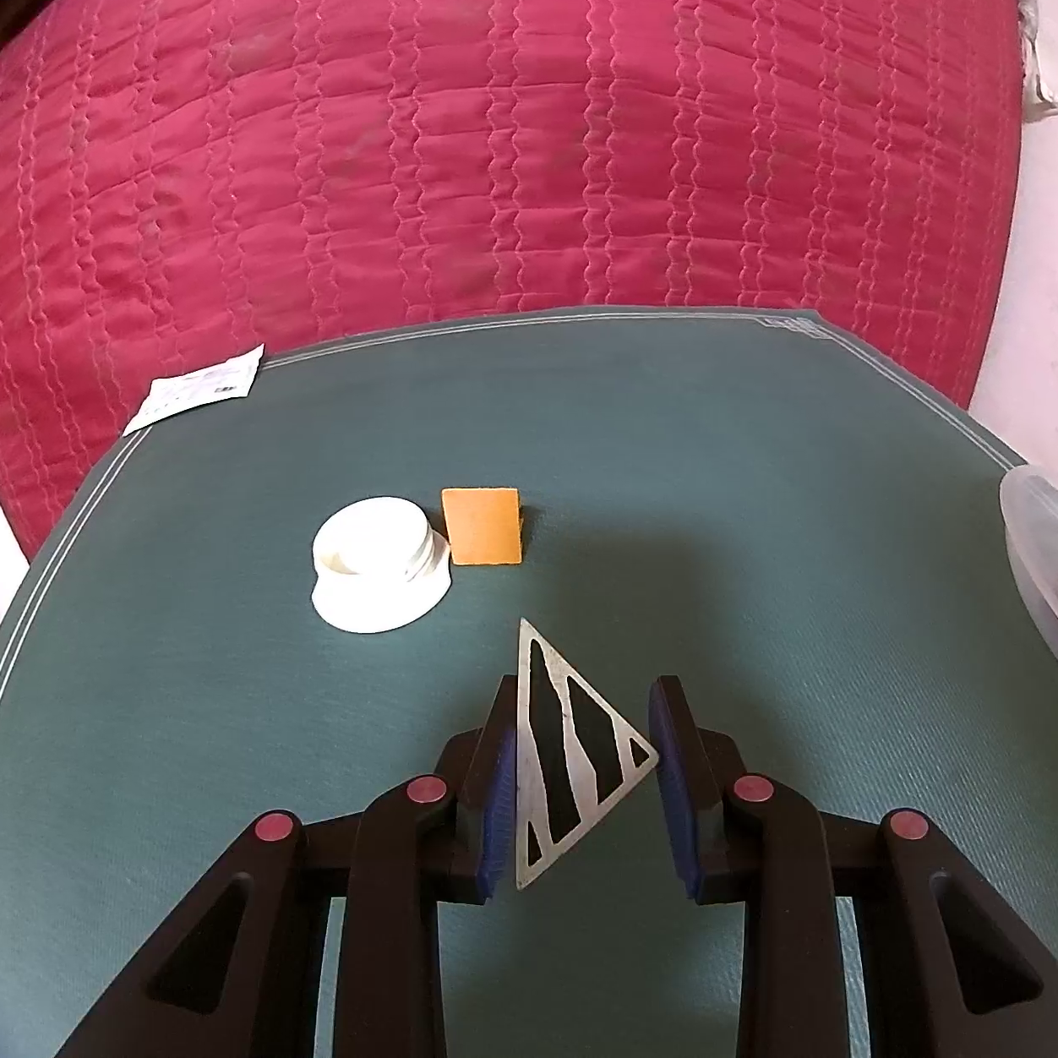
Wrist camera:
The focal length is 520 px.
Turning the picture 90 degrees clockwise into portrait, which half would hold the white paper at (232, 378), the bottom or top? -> top
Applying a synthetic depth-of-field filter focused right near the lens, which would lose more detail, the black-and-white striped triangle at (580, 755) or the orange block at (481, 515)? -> the orange block
